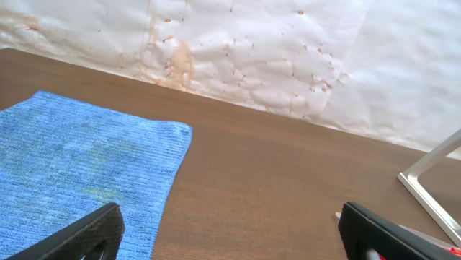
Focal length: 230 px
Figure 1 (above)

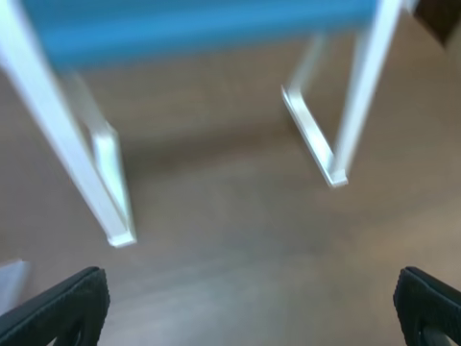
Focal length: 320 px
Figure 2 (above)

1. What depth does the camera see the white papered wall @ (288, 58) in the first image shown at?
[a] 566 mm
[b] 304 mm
a
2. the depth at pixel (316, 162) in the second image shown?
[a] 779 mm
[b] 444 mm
b
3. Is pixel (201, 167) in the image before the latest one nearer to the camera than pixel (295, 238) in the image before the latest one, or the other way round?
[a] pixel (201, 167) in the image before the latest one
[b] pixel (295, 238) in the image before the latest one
b
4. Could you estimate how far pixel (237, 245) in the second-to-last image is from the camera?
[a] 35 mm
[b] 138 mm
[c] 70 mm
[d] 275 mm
d
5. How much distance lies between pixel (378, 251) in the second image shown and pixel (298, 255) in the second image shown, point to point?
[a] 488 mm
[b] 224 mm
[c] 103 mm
c
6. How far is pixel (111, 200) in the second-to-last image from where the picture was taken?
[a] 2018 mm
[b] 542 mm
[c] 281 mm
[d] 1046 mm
c
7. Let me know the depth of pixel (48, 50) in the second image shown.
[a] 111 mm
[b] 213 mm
b
